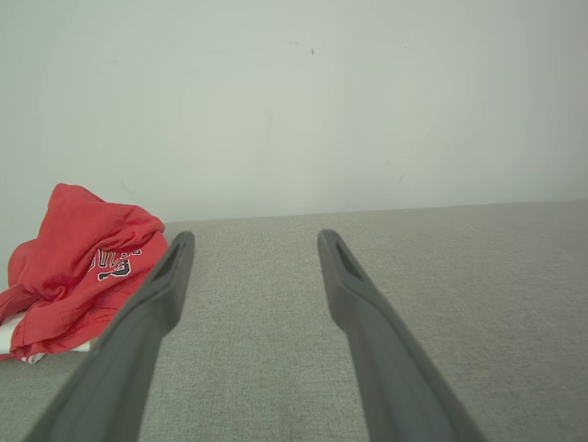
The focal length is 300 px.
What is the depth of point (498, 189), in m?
0.624
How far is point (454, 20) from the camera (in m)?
0.501
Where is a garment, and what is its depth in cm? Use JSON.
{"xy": [82, 267], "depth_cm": 29.5}
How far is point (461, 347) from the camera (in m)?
0.241
